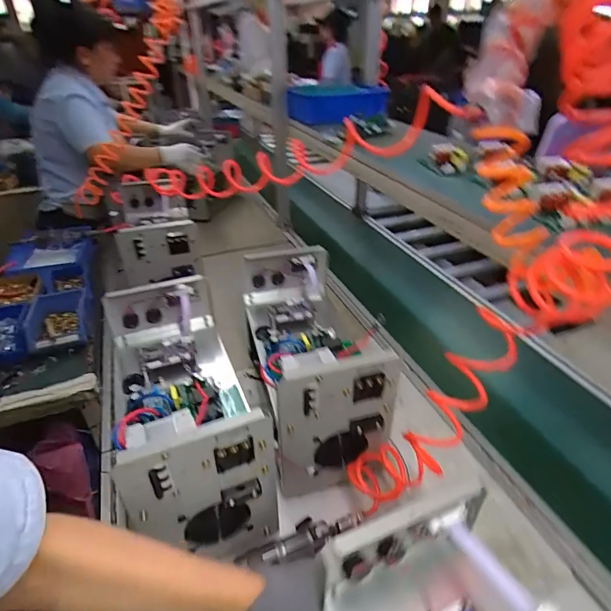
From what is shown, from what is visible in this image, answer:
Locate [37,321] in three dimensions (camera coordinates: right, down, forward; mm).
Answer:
(-658, 40, 1003)

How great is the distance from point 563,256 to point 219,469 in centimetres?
44.6

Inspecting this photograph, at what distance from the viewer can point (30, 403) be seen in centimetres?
82.5

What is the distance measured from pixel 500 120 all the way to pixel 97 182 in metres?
1.268

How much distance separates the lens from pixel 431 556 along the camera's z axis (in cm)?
46.9

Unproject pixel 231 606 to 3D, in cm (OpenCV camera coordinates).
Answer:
(-6.8, 27.7, 37.6)

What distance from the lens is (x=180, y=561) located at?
37.5 cm

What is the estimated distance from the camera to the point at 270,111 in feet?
5.454

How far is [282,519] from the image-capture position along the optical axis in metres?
0.628

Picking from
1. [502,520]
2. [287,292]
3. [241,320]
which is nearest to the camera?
[502,520]

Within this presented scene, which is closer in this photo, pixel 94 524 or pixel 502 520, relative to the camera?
pixel 94 524

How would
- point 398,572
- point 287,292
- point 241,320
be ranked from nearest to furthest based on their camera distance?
point 398,572
point 287,292
point 241,320

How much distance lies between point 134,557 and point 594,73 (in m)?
0.557

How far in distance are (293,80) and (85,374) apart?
4.199 feet

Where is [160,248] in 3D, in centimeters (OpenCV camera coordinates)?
(-34.3, -13.4, 97.0)

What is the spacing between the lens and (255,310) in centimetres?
88.9

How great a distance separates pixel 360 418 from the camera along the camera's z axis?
60.9cm

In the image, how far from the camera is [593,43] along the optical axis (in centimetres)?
32.4

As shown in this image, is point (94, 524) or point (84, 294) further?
point (84, 294)

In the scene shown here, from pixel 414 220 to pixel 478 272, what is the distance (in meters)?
0.374

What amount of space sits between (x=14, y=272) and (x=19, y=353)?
14.27 inches

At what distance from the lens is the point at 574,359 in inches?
39.16
